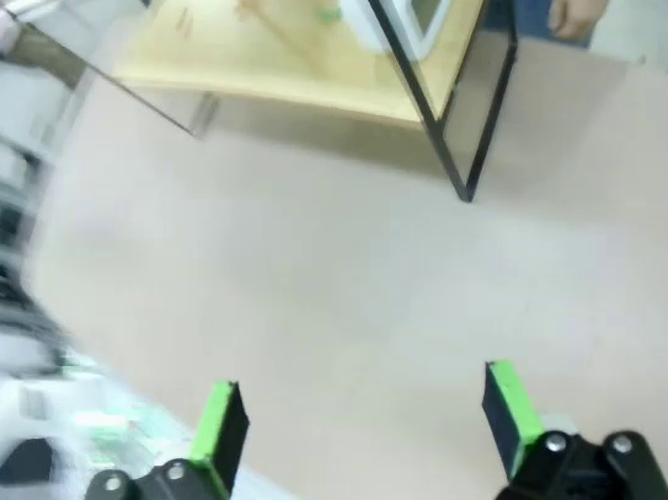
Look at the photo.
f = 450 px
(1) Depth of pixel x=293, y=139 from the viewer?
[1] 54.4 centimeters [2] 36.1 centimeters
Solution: 1
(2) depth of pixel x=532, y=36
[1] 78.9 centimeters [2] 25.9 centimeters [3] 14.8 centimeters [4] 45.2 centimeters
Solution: 4
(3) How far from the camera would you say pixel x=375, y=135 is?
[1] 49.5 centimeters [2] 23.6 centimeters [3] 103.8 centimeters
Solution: 1
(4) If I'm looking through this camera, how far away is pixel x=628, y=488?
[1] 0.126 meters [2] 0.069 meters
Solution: 2
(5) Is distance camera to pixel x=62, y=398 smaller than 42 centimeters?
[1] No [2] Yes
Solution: 1
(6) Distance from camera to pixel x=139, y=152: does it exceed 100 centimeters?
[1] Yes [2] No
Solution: 2
